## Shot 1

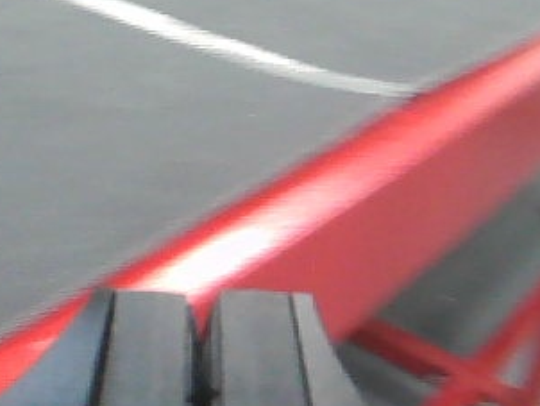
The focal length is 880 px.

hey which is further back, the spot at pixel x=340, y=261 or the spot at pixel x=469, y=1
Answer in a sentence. Looking at the spot at pixel x=340, y=261 and the spot at pixel x=469, y=1, the one further back is the spot at pixel x=469, y=1.
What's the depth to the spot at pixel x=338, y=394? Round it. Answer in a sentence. The camera is separated from the spot at pixel x=338, y=394 by 0.10 m.
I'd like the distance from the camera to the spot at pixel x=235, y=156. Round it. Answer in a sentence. In camera coordinates, the spot at pixel x=235, y=156 has a depth of 0.45 m.
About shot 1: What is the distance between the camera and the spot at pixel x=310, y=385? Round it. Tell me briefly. The spot at pixel x=310, y=385 sits 0.10 m from the camera.
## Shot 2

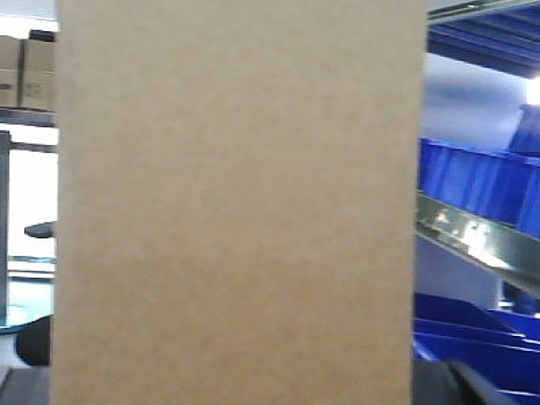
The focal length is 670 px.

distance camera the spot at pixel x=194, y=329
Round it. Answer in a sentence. Measured from the camera, the spot at pixel x=194, y=329 is 0.08 m away.
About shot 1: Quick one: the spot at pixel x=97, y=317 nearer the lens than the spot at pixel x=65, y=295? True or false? True.
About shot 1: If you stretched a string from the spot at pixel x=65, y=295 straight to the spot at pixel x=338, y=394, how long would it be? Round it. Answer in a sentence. The distance of the spot at pixel x=65, y=295 from the spot at pixel x=338, y=394 is about 0.23 m.
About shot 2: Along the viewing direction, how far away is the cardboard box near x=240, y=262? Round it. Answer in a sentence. The cardboard box near x=240, y=262 lies at roughly 0.09 m from the camera.
